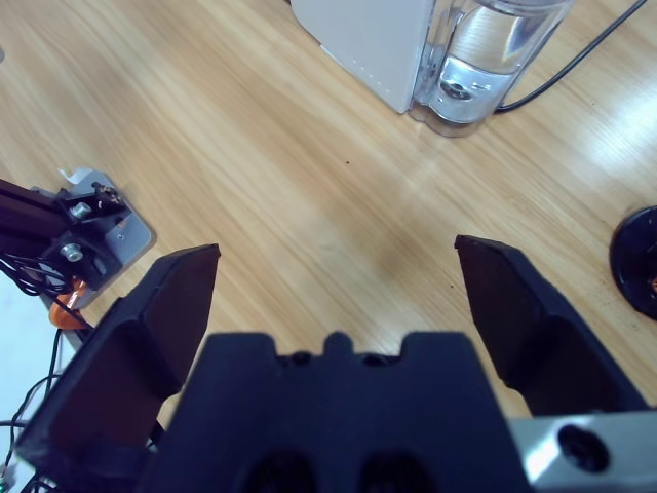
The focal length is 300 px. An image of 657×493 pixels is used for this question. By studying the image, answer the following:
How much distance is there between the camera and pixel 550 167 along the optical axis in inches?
11.76

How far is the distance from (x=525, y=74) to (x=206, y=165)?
1.149 ft

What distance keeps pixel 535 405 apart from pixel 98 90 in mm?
495

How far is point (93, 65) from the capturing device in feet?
1.184

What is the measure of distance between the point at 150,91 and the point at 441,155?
1.100ft

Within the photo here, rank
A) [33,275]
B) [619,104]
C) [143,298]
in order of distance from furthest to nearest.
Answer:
[619,104] > [33,275] > [143,298]

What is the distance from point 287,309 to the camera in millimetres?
295

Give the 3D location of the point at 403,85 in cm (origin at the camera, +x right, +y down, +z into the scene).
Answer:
(6.1, -16.0, 27.8)

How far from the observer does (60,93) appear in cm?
35.8

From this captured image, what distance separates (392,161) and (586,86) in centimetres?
21.8

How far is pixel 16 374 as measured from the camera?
306 mm

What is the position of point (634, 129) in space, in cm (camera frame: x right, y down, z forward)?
(30.2, -13.3, 29.8)

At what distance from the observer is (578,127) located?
0.303 meters

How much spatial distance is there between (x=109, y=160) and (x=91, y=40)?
0.577 feet

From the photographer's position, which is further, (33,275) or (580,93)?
(580,93)

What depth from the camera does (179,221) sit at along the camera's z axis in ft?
1.045

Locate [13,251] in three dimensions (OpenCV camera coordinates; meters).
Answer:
(-0.265, -0.008, 0.242)

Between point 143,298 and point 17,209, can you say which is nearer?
point 143,298

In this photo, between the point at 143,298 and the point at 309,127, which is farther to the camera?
the point at 309,127

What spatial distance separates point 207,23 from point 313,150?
0.214m

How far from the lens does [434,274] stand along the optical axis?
11.43 inches

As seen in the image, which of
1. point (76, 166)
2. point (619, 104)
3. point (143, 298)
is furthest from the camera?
point (76, 166)

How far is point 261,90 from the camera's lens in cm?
33.7
